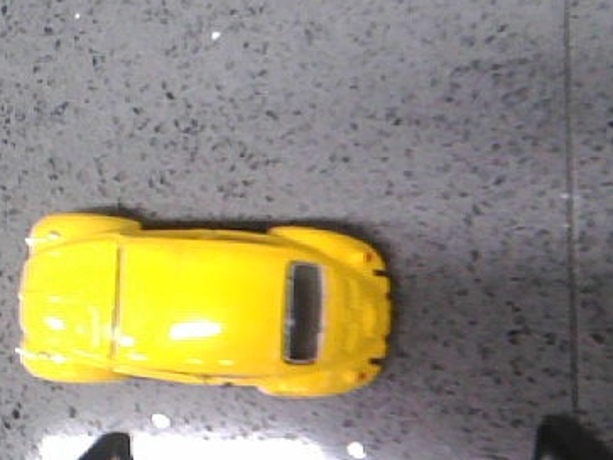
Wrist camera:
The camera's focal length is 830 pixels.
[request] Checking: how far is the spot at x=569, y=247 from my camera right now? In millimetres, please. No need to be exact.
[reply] 237 mm
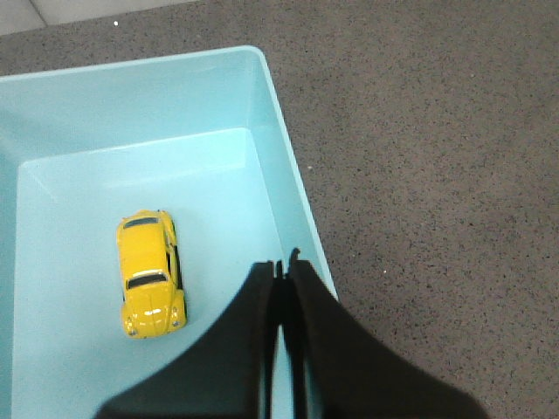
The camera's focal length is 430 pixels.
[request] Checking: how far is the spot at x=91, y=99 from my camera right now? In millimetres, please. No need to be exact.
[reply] 357 mm
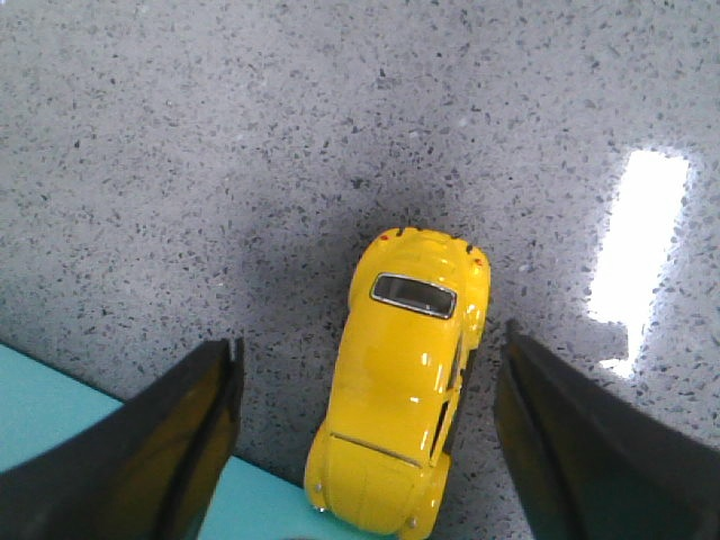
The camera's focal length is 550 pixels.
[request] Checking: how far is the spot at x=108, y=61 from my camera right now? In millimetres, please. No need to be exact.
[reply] 242 mm
